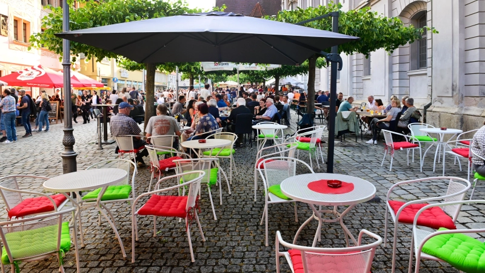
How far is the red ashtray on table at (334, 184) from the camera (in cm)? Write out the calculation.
Opposite edges: (326, 183), (341, 183)
Real size: about 13.5 cm
Size in the image = 341 - 326 = 15 px
Focal length: about 390 px
Distance = focal length * real size / size in the image = 390 * 13.5 / 15 = 351.0 cm
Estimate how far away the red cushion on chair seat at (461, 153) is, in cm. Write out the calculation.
Opposite edges: (451, 150), (469, 150)
Real size: about 29.4 cm
Size in the image = 469 - 451 = 18 px
Distance = focal length * real size / size in the image = 390 * 29.4 / 18 = 637.0 cm
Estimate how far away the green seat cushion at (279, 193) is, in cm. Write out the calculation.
Opposite edges: (269, 186), (291, 198)
Real size: about 27.5 cm
Size in the image = sqrt((291 - 269)^2 + (198 - 186)^2) = 25 px
Distance = focal length * real size / size in the image = 390 * 27.5 / 25 = 429.0 cm
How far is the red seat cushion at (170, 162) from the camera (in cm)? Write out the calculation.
Opposite edges: (159, 164), (182, 158)
Real size: about 35.6 cm
Size in the image = sqrt((182 - 159)^2 + (164 - 158)^2) = 24 px
Distance = focal length * real size / size in the image = 390 * 35.6 / 24 = 578.5 cm
